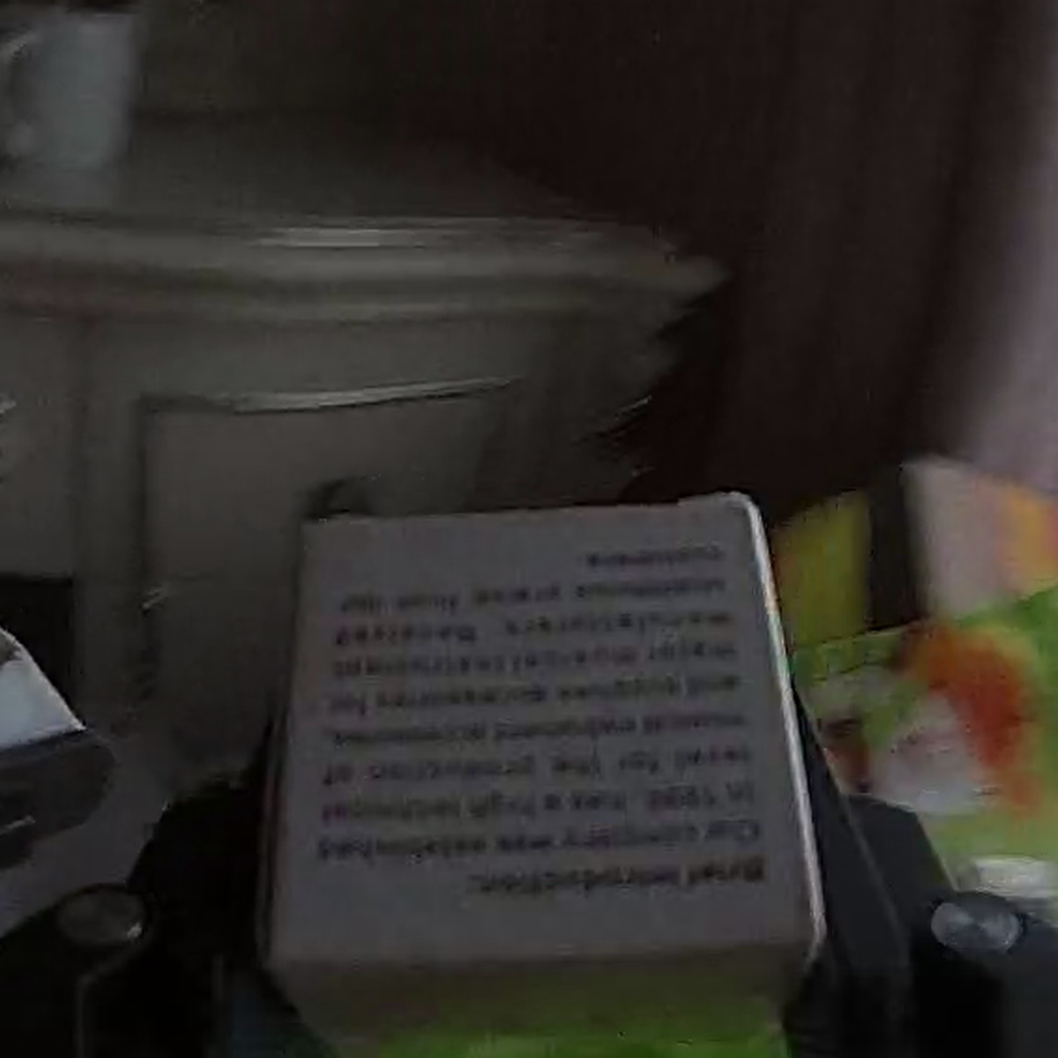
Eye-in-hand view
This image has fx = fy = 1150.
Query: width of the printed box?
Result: 4.1 centimetres
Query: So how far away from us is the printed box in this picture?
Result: 8.5 centimetres
